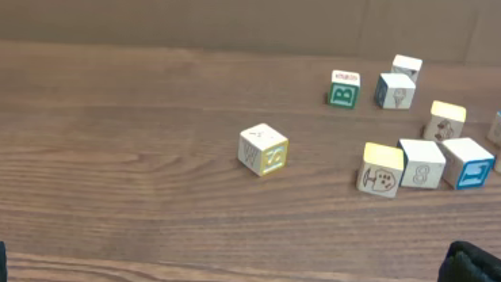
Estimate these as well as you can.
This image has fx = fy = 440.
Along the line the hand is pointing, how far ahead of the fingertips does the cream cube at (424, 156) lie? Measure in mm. 239 mm
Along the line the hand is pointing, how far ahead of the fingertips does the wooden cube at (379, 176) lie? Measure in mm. 226 mm
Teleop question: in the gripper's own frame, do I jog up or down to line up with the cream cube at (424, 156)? down
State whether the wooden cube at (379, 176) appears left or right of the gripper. right
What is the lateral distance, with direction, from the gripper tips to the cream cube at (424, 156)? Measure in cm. 18 cm right
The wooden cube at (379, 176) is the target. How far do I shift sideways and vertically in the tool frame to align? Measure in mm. 143 mm right; 134 mm down
